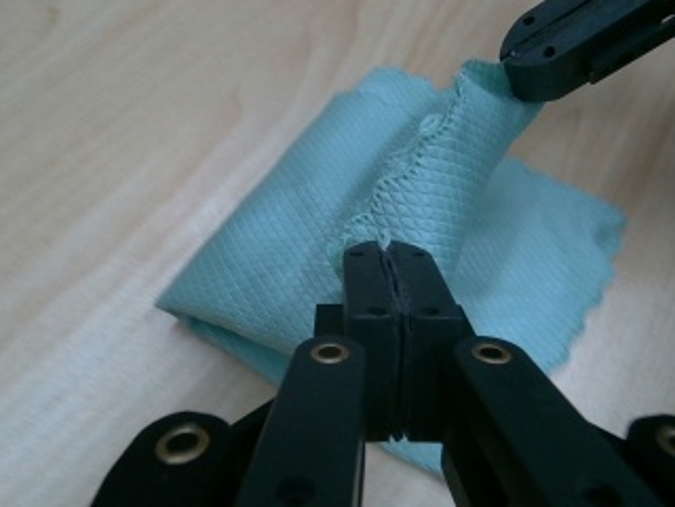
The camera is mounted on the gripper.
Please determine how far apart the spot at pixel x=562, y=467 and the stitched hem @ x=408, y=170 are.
7.5 centimeters
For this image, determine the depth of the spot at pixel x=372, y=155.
About 17.5 centimeters from the camera.
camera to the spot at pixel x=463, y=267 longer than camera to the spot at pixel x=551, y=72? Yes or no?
Yes.
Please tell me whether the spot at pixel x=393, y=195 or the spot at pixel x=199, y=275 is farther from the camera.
My answer is the spot at pixel x=199, y=275.
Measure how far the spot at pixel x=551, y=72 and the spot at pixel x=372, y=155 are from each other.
My estimate is 6.9 centimeters.
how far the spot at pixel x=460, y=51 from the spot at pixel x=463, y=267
About 12.1 centimeters, straight-line.
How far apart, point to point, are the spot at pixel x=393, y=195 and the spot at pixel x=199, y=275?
It's about 7.0 centimeters.
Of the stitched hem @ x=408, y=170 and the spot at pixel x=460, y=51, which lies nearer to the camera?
Pretty sure it's the stitched hem @ x=408, y=170.
